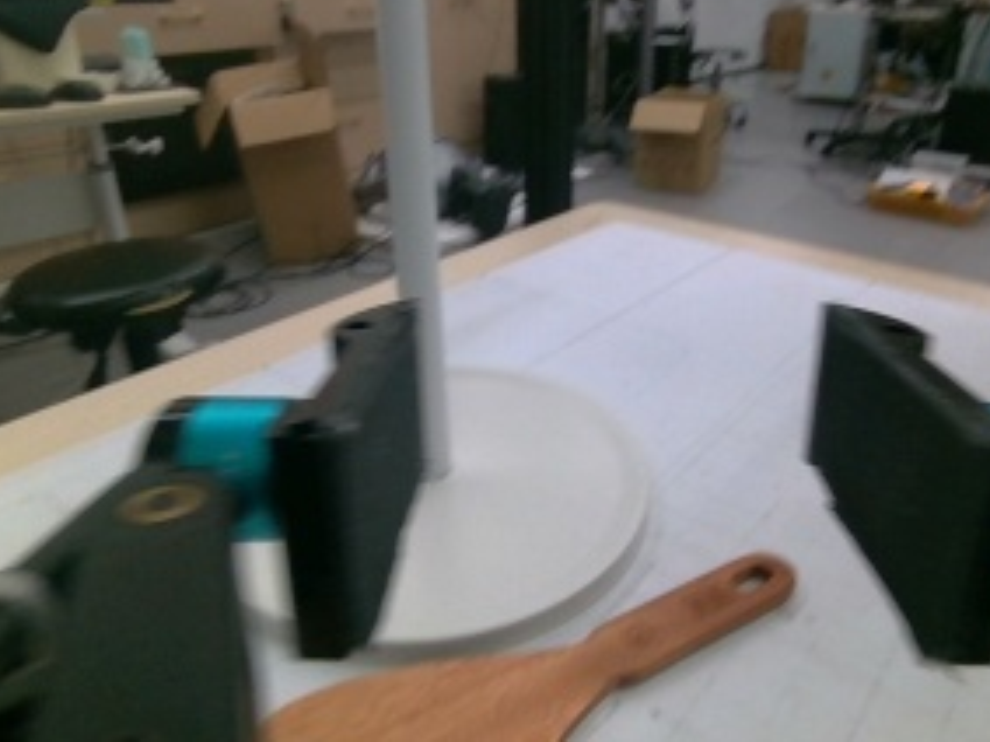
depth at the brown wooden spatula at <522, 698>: 26.3 centimeters
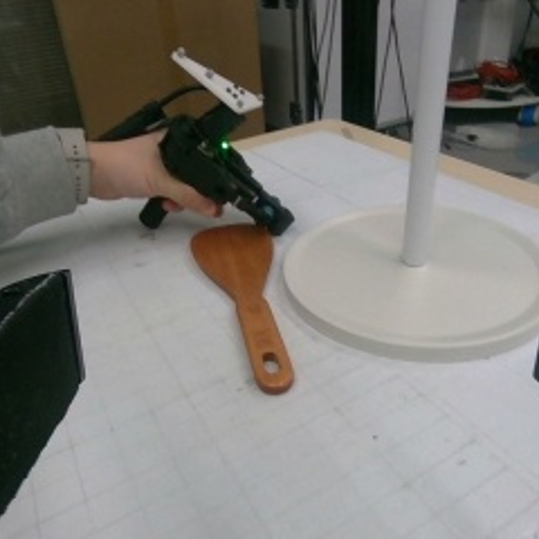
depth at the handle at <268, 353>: 31.8 centimeters
